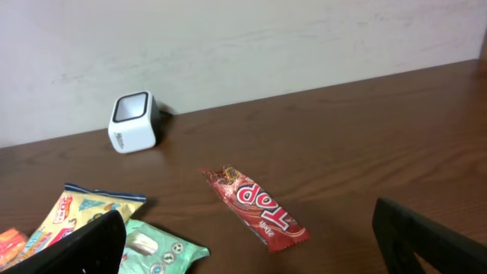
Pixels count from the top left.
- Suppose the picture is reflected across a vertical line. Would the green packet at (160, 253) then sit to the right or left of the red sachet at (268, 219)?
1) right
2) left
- 1
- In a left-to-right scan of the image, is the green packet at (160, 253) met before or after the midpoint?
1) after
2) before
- 2
